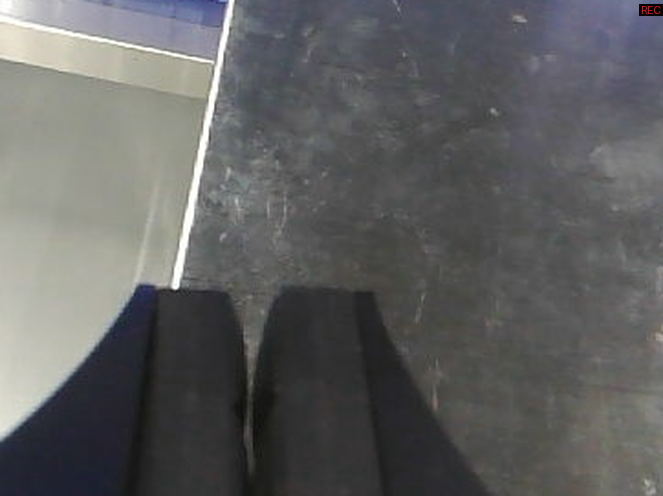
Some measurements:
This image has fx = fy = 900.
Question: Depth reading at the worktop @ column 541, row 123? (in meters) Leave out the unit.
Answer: 0.282

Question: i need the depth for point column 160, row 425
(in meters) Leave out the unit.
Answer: 0.092

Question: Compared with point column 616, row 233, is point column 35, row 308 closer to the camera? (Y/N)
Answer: N

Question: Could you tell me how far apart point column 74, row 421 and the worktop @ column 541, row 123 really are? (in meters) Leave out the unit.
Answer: 0.220

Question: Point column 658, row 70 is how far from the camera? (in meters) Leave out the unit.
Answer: 0.302

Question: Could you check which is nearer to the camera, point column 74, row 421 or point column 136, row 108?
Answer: point column 74, row 421

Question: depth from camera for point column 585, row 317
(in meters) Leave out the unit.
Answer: 0.254

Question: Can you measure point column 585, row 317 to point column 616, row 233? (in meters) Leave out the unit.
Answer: 0.030

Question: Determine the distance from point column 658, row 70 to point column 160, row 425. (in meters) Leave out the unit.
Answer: 0.254

